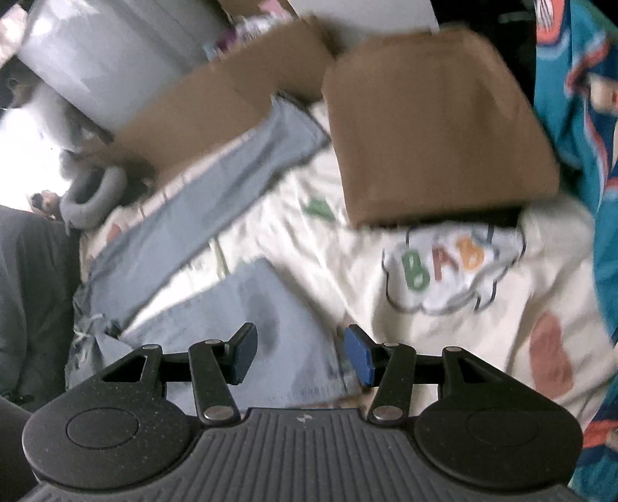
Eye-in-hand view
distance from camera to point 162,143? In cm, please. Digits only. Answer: 70.8
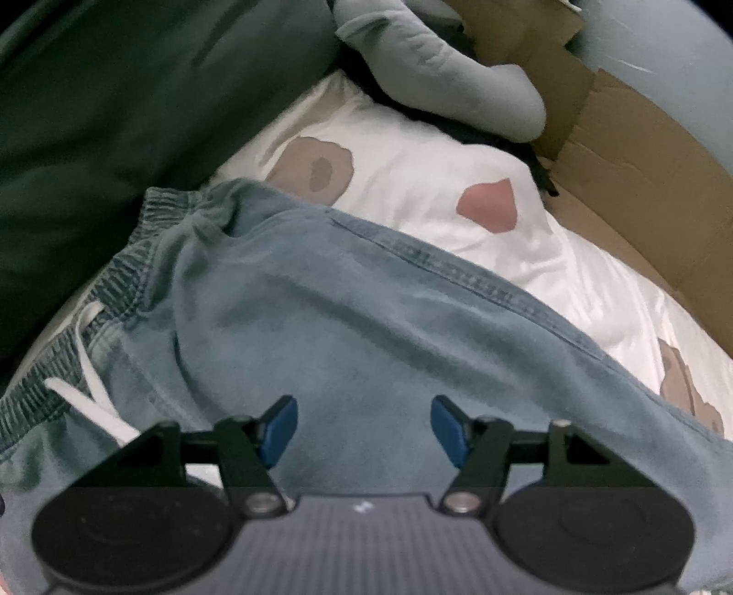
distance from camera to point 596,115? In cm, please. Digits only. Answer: 31.5
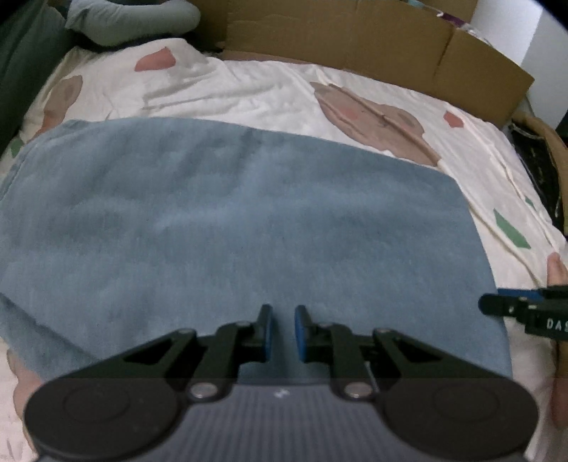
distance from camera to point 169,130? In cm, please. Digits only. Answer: 20.6
